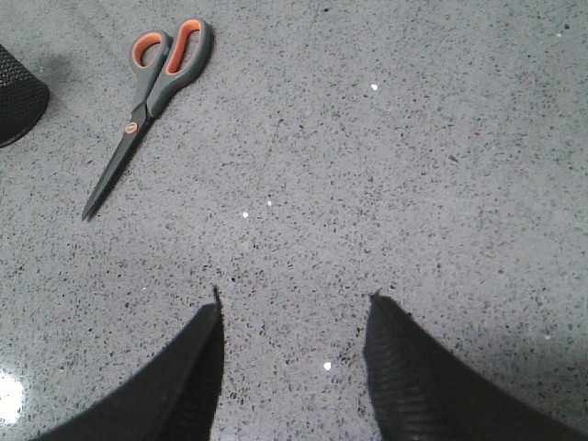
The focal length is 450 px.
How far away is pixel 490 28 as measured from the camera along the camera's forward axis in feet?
1.039

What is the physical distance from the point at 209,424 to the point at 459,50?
0.981ft

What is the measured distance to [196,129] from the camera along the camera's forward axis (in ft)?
1.155

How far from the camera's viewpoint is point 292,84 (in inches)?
13.61

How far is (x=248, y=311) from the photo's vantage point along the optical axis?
0.879 ft

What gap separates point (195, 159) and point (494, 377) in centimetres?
24.0

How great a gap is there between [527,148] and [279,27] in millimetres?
223

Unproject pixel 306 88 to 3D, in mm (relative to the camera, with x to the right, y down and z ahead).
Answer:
(7, -92, 340)

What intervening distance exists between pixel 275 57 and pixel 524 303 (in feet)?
0.840

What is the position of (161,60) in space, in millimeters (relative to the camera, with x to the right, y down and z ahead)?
(-117, -130, 389)

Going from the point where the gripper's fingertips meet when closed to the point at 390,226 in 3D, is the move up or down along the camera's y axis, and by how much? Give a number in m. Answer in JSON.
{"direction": "up", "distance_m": 0.023}

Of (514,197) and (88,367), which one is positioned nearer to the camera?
(514,197)

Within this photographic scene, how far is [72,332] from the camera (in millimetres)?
297

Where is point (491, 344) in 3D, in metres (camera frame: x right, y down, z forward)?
(0.096, 0.065, 0.223)

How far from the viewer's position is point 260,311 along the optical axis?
26.6 cm

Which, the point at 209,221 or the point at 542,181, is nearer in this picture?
the point at 542,181

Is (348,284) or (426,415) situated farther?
(348,284)

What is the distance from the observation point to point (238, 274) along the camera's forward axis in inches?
11.08

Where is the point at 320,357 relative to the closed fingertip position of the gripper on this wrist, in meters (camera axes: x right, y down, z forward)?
(0.012, 0.048, 0.127)

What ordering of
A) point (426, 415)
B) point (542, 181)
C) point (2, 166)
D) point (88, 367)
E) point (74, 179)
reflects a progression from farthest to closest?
point (2, 166)
point (74, 179)
point (88, 367)
point (542, 181)
point (426, 415)

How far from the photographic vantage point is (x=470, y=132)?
0.282 metres

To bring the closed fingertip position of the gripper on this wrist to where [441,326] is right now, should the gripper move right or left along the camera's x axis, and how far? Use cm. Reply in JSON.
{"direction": "right", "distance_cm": 7.4}

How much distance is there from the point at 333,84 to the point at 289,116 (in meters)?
0.040

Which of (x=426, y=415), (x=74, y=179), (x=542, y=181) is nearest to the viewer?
(x=426, y=415)

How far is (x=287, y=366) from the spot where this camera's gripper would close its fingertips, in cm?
14.0

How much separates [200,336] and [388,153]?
22.3 cm

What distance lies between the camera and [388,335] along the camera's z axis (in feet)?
0.309
